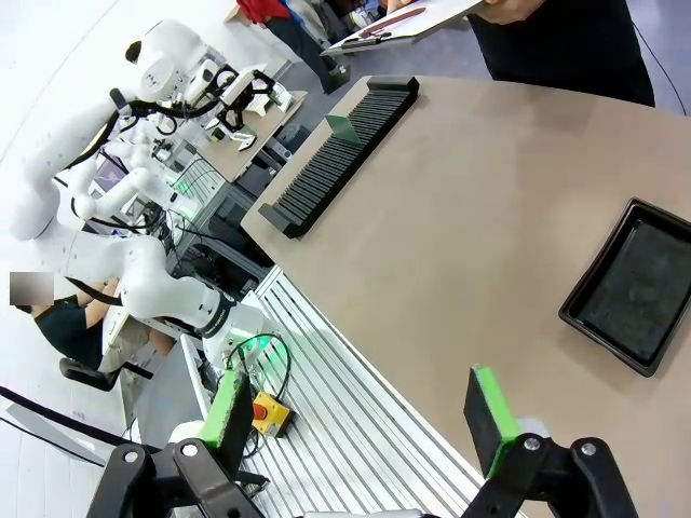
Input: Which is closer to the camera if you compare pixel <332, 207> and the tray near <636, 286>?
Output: Closer: the tray near <636, 286>
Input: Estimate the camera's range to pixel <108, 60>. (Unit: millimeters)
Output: It's 3338mm away.
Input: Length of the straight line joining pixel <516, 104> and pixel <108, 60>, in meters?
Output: They're about 4.483m apart.
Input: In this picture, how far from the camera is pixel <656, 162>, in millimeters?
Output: 411mm, roughly.
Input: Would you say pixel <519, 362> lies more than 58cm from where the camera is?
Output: no
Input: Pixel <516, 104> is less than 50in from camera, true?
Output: yes
